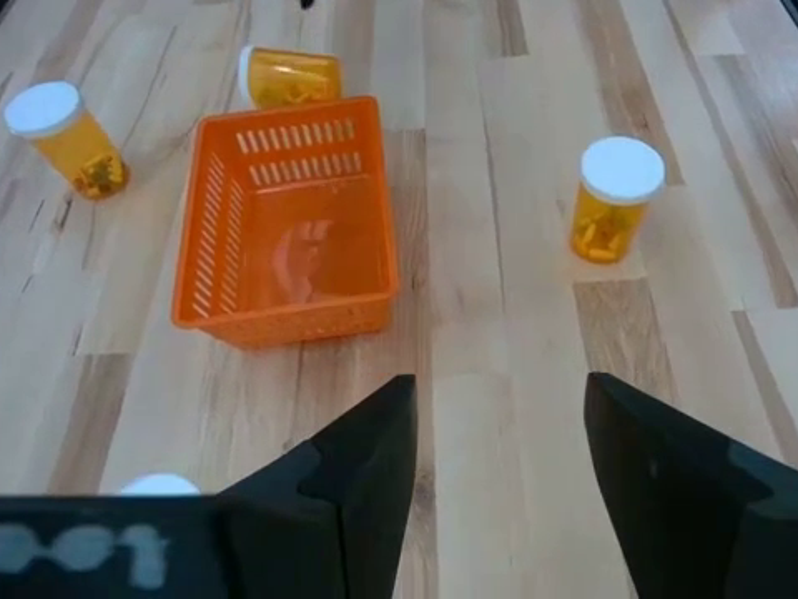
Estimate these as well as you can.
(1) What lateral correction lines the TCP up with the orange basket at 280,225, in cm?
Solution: left by 13cm
